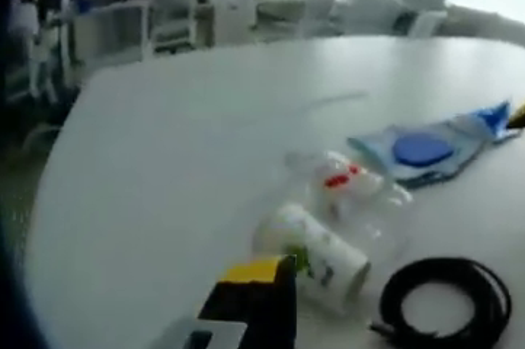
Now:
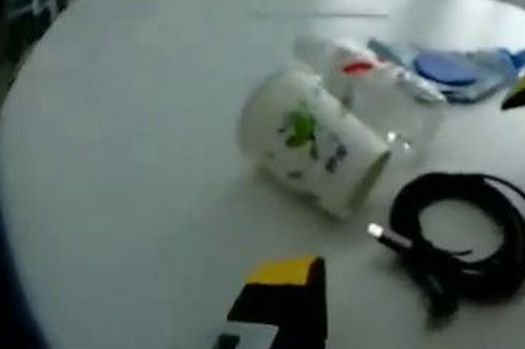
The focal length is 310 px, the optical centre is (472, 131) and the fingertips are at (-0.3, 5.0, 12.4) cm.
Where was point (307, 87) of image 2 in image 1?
[297, 220]
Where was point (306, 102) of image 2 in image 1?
[298, 235]
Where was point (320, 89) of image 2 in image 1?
[307, 218]
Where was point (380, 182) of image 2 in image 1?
[366, 284]
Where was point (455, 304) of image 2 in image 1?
out of view
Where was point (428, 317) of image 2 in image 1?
out of view
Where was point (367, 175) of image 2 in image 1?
[353, 284]
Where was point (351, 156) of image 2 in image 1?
[337, 275]
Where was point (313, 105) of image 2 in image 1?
[303, 236]
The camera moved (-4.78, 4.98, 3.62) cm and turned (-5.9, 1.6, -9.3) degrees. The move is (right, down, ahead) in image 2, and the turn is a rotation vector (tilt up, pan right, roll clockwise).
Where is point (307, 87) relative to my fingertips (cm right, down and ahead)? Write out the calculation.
Match in image 1: (297, 220)
Lens distortion: too large to triangulate
Depth by eye ≈ 16.0 cm
Right of the camera ≈ -9.5 cm
Down from the camera ≈ -2.5 cm
Offset = (right, down, depth) - fingertips = (-9.5, -2.5, 16.0) - (-0.3, 5.0, 12.4) = (-9.2, -7.5, 3.6) cm
Between the fingers? no
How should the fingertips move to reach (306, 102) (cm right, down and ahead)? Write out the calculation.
Match in image 1: (298, 235)
Lens distortion: too large to triangulate
Depth by eye ≈ 15.3 cm
Right of the camera ≈ -9.2 cm
Down from the camera ≈ -1.6 cm
Offset = (right, down, depth) - fingertips = (-9.2, -1.6, 15.3) - (-0.3, 5.0, 12.4) = (-8.9, -6.6, 2.9) cm
Between the fingers? no
